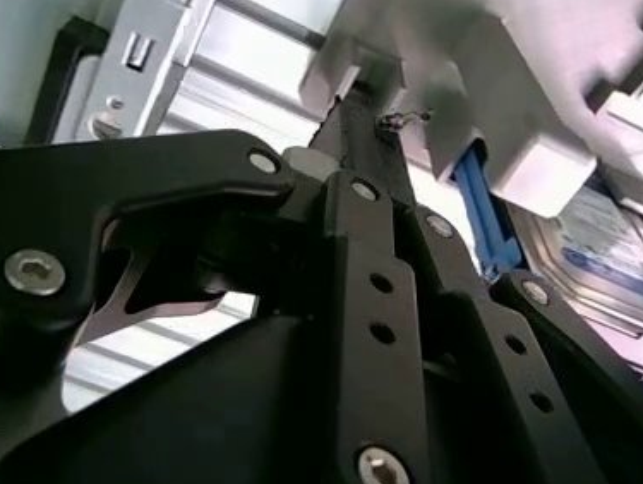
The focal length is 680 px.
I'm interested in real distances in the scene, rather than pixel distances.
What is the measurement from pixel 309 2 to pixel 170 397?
0.996ft

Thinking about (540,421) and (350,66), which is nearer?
(540,421)

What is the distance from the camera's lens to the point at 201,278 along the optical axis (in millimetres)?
110

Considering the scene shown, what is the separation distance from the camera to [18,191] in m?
0.082

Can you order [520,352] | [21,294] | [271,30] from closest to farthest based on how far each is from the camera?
[21,294], [520,352], [271,30]

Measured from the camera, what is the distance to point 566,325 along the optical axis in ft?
0.383

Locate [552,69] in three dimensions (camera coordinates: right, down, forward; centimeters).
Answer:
(12.2, -9.1, 35.3)

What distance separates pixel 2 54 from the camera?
197 millimetres

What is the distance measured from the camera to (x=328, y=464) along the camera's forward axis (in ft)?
0.212

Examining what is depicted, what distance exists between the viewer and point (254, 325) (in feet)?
0.287

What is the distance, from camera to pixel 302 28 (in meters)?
0.349

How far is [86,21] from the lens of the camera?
0.619 ft

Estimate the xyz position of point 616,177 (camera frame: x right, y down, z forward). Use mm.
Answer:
(162, -36, 374)

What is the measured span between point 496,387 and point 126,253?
0.175 feet

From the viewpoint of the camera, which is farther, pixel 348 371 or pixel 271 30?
pixel 271 30

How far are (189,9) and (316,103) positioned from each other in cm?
20.0

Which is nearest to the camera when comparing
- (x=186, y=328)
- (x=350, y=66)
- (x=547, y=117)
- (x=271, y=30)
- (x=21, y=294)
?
(x=21, y=294)

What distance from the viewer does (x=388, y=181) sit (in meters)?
0.135

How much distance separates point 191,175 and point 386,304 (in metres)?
0.035

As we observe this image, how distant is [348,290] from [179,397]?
0.027 meters

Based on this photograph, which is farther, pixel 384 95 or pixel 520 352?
pixel 384 95

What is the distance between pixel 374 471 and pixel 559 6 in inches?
12.67

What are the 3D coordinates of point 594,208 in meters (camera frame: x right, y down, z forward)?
(0.135, -0.017, 0.340)
